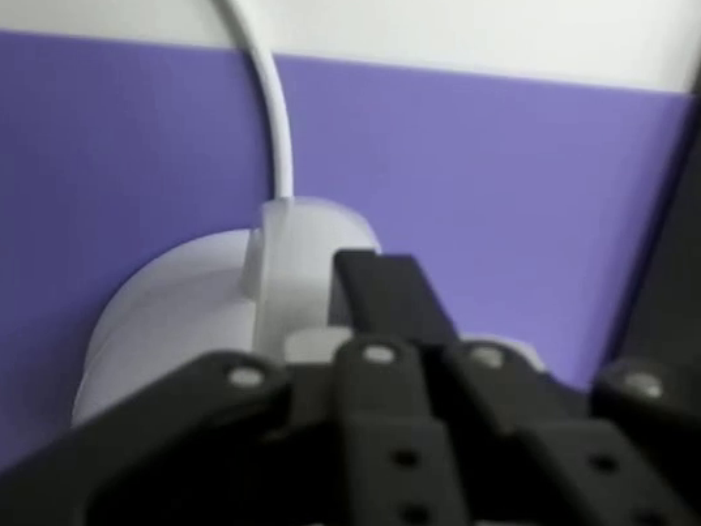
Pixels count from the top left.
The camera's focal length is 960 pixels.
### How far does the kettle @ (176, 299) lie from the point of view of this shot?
Roughly 31.1 centimetres from the viewpoint.

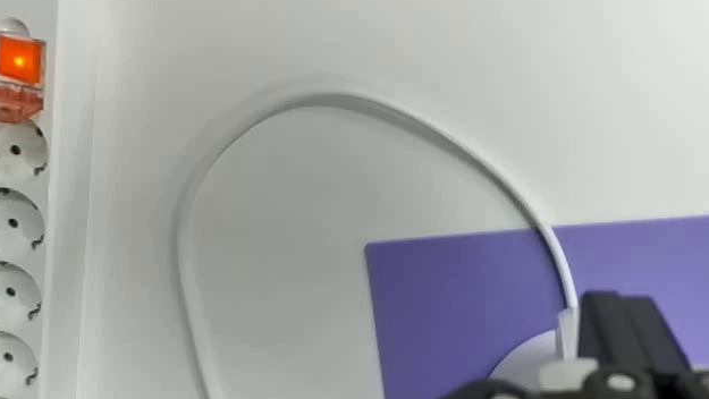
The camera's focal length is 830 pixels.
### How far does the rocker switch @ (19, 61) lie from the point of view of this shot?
Roughly 45.3 centimetres from the viewpoint.

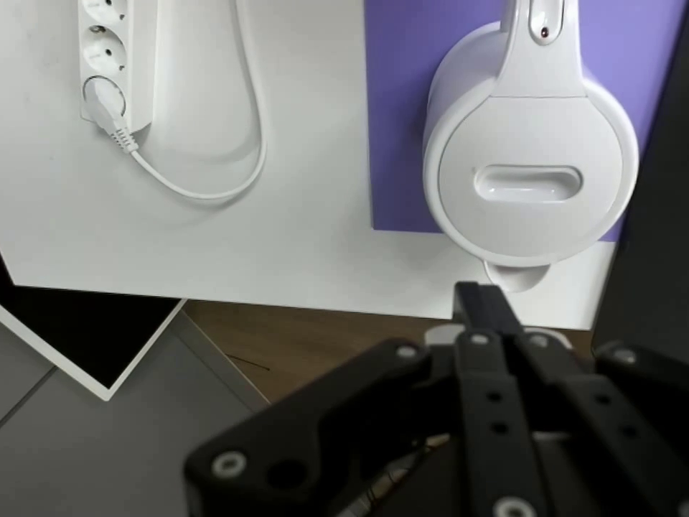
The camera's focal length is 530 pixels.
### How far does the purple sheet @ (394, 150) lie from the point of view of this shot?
Roughly 49.1 centimetres from the viewpoint.

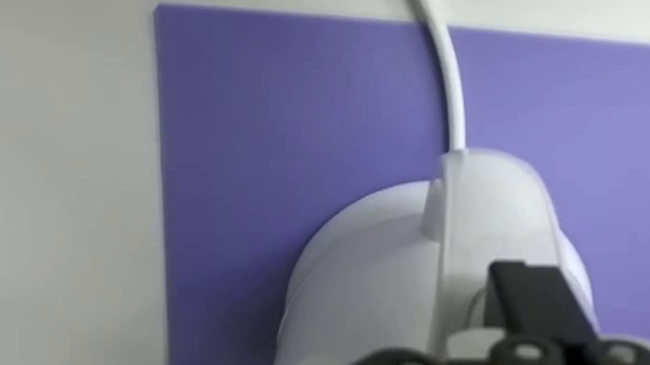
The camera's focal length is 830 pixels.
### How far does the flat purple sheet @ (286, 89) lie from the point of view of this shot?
Roughly 33.3 centimetres from the viewpoint.

